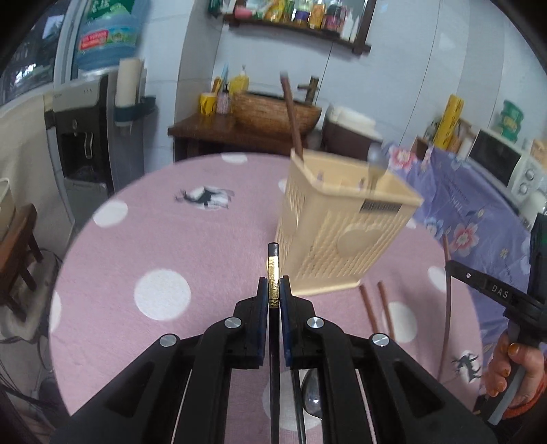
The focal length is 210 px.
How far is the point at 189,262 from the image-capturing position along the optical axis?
26.0cm

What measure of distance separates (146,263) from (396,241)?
18.18 inches

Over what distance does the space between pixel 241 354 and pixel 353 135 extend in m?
0.757

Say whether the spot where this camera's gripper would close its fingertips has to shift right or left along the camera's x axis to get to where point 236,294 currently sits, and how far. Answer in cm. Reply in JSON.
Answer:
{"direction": "left", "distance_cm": 4.5}

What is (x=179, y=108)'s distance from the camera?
718 mm

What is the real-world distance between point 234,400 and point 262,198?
13.56 inches

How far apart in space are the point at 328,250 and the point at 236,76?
1.098 m

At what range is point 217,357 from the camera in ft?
0.183

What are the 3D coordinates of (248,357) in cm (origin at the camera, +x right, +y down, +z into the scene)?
(-0.9, 4.4, 6.1)

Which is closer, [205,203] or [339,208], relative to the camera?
[339,208]

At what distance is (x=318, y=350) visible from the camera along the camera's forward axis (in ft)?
0.213

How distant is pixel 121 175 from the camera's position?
68.4 cm

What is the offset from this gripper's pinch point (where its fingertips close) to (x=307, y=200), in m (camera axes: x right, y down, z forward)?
(0.027, -0.057, 0.033)

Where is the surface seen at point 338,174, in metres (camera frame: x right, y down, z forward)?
(0.073, -0.062, 0.224)

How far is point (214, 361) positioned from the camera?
5.4cm

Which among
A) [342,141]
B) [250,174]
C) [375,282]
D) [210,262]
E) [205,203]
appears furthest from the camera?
[342,141]

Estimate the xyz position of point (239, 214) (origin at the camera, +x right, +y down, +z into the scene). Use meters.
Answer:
(-0.060, -0.025, 0.357)

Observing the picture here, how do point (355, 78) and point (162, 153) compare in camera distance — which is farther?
point (355, 78)

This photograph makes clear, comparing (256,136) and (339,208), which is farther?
(256,136)

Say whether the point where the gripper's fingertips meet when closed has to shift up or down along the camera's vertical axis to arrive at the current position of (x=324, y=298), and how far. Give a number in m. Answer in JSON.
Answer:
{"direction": "down", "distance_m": 0.057}

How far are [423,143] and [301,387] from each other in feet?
4.643

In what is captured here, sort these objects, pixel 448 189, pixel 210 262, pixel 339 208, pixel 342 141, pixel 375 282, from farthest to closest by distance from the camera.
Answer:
1. pixel 448 189
2. pixel 342 141
3. pixel 375 282
4. pixel 210 262
5. pixel 339 208

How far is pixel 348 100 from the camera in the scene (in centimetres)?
97.3

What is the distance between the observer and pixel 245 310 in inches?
3.36

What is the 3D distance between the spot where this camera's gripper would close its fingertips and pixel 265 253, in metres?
0.172

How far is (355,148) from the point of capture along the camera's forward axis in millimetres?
691

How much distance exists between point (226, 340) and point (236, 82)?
1154 mm
